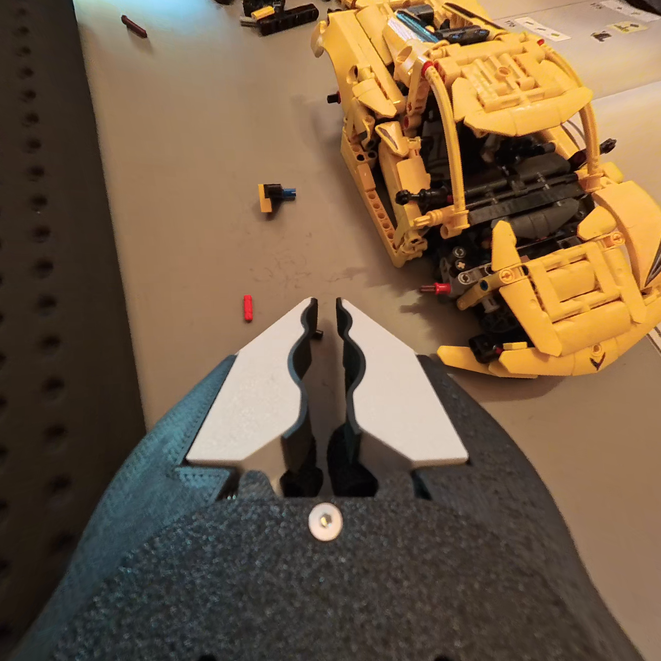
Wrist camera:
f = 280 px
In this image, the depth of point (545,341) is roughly 128 mm.
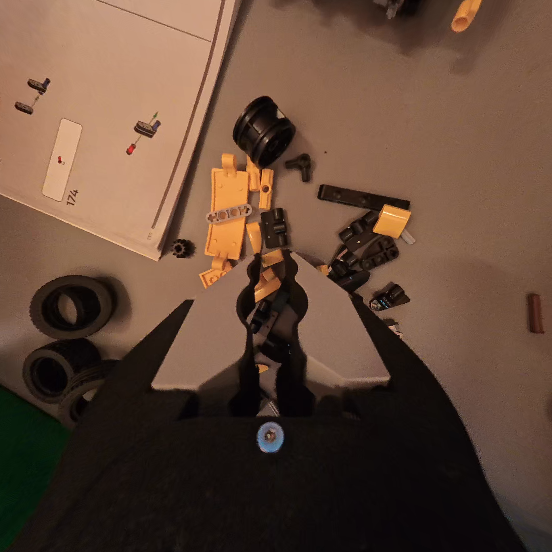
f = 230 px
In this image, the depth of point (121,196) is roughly 157 mm.
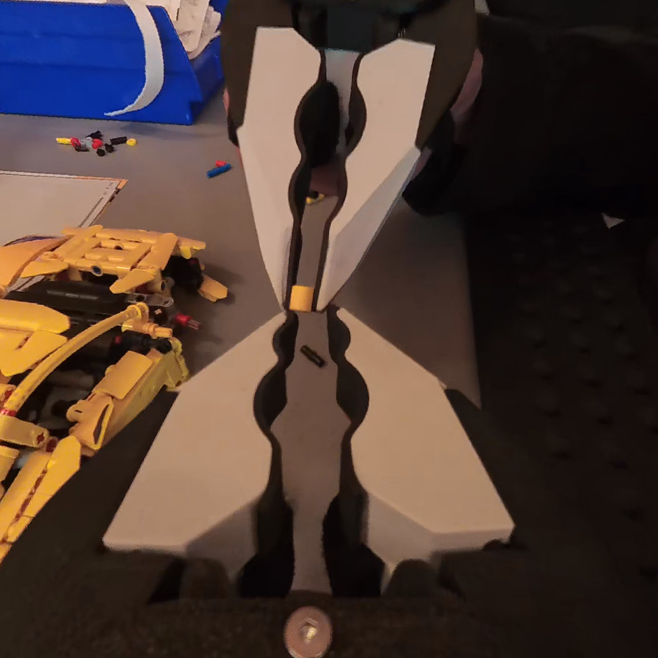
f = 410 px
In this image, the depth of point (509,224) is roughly 297 mm.
